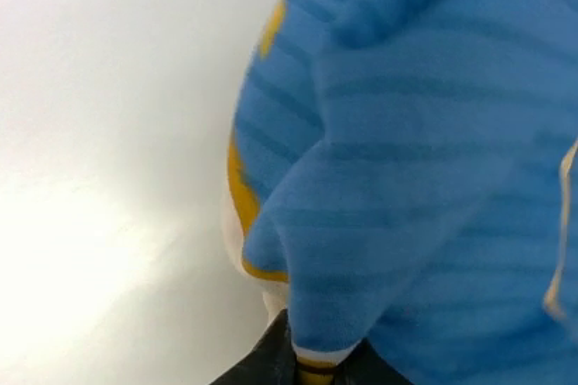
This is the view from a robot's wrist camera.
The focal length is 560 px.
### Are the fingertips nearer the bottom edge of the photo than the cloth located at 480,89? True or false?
true

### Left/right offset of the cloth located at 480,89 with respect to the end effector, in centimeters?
right 5.1 cm

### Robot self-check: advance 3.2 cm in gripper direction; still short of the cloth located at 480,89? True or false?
true

